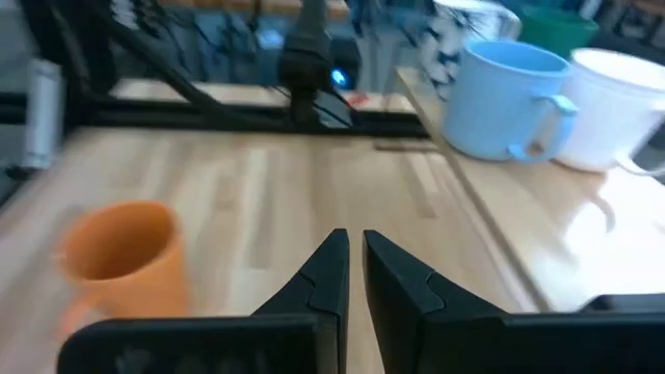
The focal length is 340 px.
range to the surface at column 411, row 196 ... 49.5 cm
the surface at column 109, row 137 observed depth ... 53.5 cm
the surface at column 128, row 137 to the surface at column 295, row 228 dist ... 33.1 cm
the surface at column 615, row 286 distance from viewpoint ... 21.5 cm
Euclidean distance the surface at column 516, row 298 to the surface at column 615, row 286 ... 17.4 cm
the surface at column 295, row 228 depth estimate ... 42.6 cm
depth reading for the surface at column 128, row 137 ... 54.0 cm
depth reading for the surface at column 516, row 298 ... 37.6 cm
